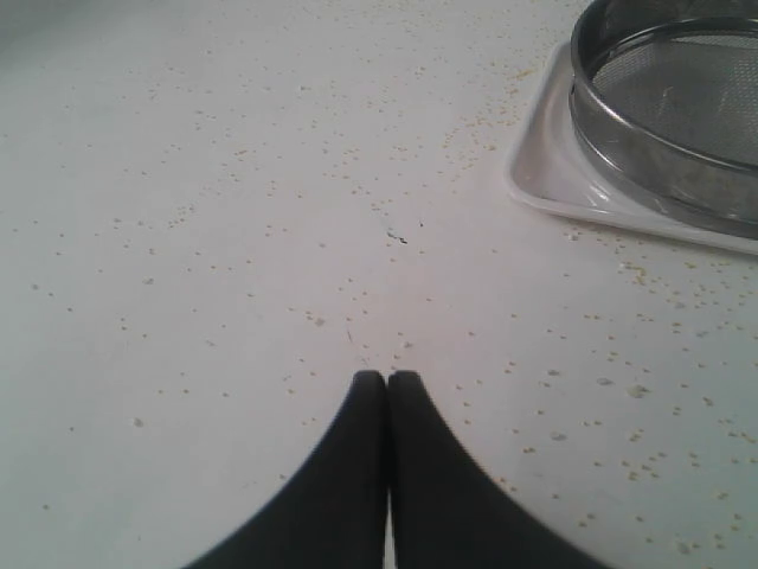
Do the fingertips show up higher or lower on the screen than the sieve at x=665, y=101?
lower
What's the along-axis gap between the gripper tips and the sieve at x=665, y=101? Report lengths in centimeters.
approximately 27.3 centimeters
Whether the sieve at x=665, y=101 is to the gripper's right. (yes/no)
yes
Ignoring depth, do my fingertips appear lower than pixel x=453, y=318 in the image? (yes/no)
yes
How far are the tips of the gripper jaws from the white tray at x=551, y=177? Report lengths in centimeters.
approximately 25.8 centimeters
